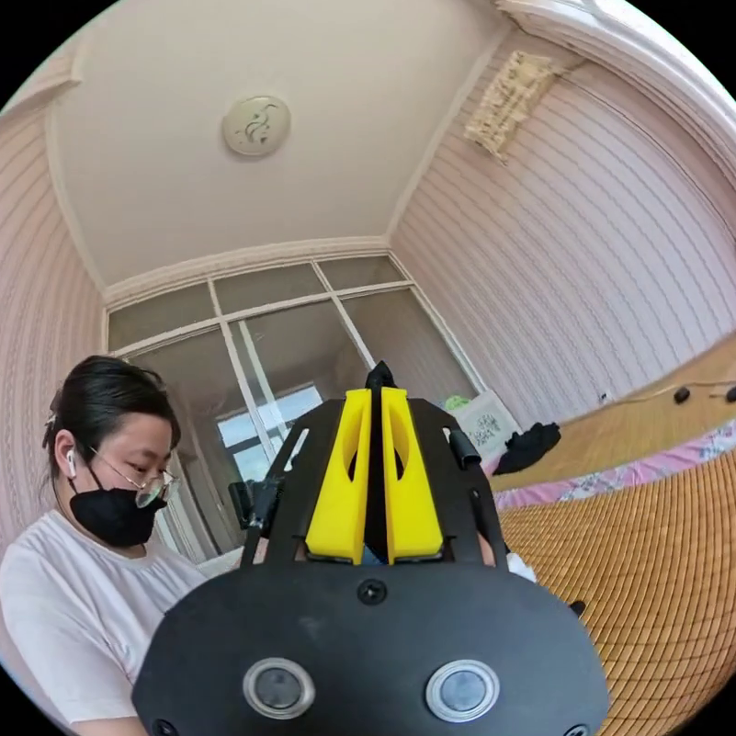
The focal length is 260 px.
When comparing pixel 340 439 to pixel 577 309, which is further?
pixel 577 309

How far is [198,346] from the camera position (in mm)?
1540

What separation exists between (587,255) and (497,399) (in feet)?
4.457

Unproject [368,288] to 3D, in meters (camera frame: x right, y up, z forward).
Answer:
(0.006, 0.724, 2.298)

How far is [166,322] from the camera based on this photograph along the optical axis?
4.899ft

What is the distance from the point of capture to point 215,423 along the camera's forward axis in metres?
1.408

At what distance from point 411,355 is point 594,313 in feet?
4.919

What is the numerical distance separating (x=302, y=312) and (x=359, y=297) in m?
0.575

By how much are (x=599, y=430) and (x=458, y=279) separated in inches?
63.95

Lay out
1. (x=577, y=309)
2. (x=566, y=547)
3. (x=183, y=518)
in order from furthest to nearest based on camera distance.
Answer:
(x=577, y=309)
(x=183, y=518)
(x=566, y=547)

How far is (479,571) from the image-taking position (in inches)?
1.62

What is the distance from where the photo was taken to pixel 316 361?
183.4cm

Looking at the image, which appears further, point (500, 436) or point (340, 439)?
point (500, 436)

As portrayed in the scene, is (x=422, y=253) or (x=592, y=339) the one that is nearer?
(x=592, y=339)

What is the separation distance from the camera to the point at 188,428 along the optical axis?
1.335m

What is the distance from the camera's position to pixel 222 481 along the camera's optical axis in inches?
51.13

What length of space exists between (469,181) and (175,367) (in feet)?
8.449

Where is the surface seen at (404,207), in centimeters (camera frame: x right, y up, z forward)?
(36.7, 166.4, 236.8)

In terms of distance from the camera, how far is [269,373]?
1.654m

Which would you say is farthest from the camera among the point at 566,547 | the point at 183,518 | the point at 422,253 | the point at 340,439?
the point at 422,253

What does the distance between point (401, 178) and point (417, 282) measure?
103.9 centimetres

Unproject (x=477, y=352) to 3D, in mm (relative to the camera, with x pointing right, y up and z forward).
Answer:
(971, 151, 2168)

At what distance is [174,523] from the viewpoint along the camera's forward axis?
1077 millimetres
